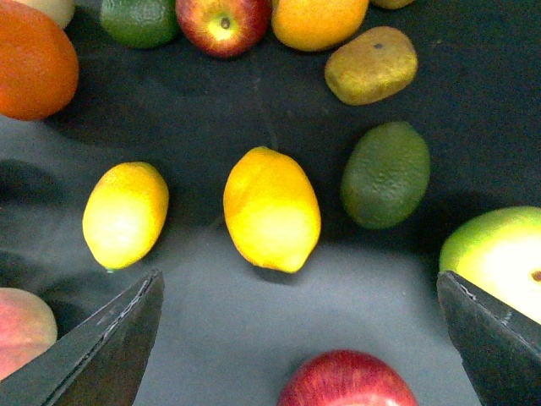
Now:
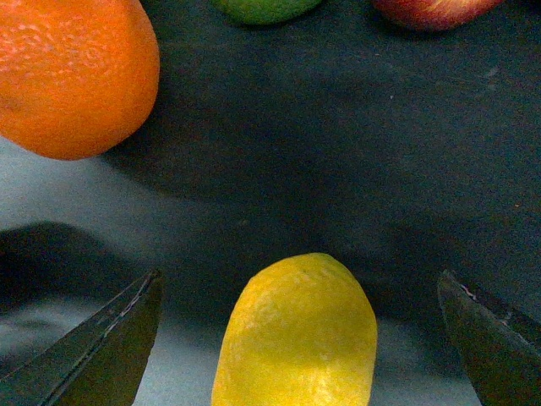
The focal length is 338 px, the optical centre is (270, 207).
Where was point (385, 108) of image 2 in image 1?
[202, 97]
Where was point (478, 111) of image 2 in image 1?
[246, 99]
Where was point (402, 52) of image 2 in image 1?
[215, 68]
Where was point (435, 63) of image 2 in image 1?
[230, 74]
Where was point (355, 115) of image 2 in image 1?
[186, 100]
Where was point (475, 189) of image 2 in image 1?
[237, 138]
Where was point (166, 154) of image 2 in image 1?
[83, 119]
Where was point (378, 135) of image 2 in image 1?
[195, 111]
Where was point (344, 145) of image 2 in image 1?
[178, 116]
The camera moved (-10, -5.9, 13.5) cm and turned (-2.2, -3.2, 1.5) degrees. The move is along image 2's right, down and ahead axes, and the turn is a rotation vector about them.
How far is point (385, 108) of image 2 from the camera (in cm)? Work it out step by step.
Same point in image 1: (202, 97)
Lens distortion: small
Corrected for the turn = (202, 97) rotated by (2.2, 3.2, -1.5) degrees = (218, 85)
Shift in x = 218 - 385 = -167 px
Pixels from centre = 218 - 270 = -52 px
Depth = (focal length * move right - pixels from centre * move ahead) / shift = (338 * (-10) - (-52) * 13.5) / (-167) = (-3380 - (-702)) / (-167) = -2678 / (-167) = 16.0 cm
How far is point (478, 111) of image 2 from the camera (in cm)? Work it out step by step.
Same point in image 1: (246, 99)
Lens distortion: small
Corrected for the turn = (246, 99) rotated by (2.2, 3.2, -1.5) degrees = (262, 85)
Shift in x = 262 - 478 = -216 px
Pixels from centre = 262 - 270 = -8 px
Depth = (focal length * move right - pixels from centre * move ahead) / shift = (338 * (-10) - (-8) * 13.5) / (-216) = (-3380 - (-108)) / (-216) = -3272 / (-216) = 15.1 cm
